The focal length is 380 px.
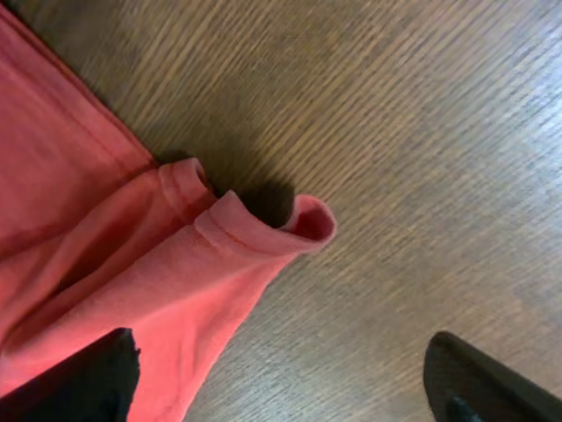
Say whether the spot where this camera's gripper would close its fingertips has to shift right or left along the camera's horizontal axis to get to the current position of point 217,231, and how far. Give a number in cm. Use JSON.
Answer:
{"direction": "left", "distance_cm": 1.8}

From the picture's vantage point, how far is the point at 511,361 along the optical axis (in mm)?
152

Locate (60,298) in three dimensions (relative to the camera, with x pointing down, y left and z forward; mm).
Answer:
(36, 92, 158)

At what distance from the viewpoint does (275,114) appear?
130mm

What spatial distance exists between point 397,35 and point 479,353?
9.0cm

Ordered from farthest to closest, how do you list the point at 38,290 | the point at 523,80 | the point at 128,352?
the point at 38,290
the point at 523,80
the point at 128,352

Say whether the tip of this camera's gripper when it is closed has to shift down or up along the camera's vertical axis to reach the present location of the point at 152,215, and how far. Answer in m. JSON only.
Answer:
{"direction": "up", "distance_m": 0.033}

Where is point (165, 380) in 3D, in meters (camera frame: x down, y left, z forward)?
(0.083, 0.056, 0.185)

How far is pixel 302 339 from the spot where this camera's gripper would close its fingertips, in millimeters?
74

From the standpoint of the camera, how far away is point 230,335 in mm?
167

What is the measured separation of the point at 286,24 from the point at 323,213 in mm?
61

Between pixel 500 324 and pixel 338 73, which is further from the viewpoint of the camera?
pixel 500 324

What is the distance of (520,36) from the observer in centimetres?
10.9

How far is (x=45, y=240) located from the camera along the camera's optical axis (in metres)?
0.165

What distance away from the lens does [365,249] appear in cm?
14.3

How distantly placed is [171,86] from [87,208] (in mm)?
63

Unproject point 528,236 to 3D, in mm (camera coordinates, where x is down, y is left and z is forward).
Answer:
(9, -86, 131)

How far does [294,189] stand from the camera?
0.139 metres

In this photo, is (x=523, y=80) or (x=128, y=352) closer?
(x=128, y=352)

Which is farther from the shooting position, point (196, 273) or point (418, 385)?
point (418, 385)

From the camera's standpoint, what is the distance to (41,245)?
0.538 feet

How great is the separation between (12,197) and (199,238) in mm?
102

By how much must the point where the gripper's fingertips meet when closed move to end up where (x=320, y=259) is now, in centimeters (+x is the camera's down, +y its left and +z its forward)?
(-1.6, -1.5, 5.3)

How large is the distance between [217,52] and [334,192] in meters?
0.062

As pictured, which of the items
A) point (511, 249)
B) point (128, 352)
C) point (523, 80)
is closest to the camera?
point (128, 352)

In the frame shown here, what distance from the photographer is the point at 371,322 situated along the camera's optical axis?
156 mm
